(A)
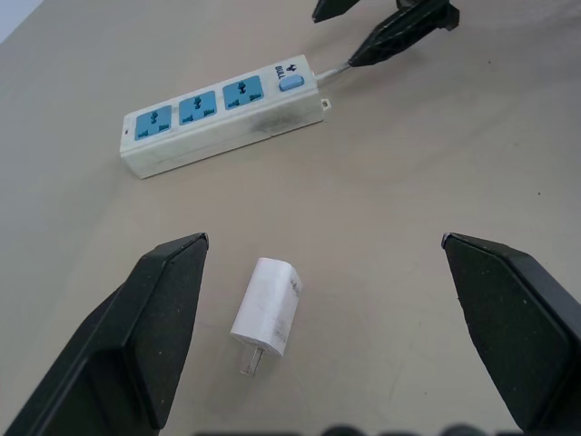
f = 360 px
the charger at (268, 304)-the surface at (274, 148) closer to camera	the charger at (268, 304)
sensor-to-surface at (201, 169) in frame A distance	31.1 centimeters
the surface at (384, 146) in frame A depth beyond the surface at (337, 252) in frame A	3.8 centimeters
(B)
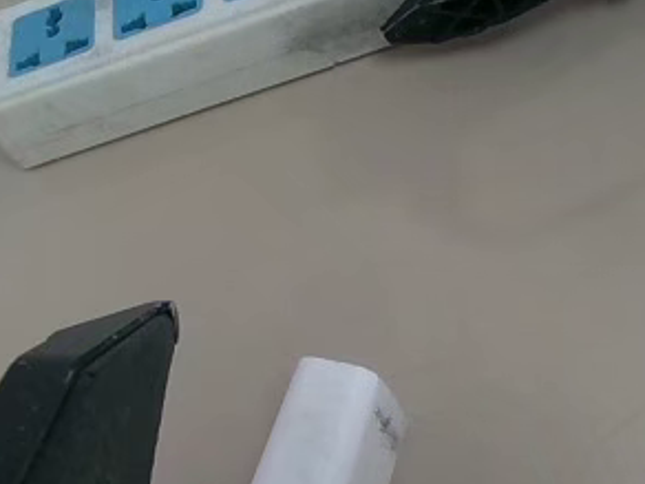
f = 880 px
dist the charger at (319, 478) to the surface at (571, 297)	8.9 centimeters
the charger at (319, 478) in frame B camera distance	18.8 centimeters
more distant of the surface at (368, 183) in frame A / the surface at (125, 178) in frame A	the surface at (125, 178) in frame A
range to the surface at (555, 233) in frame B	24.5 centimeters
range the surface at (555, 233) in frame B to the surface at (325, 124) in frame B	9.1 centimeters
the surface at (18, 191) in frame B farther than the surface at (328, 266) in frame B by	6.8 centimeters
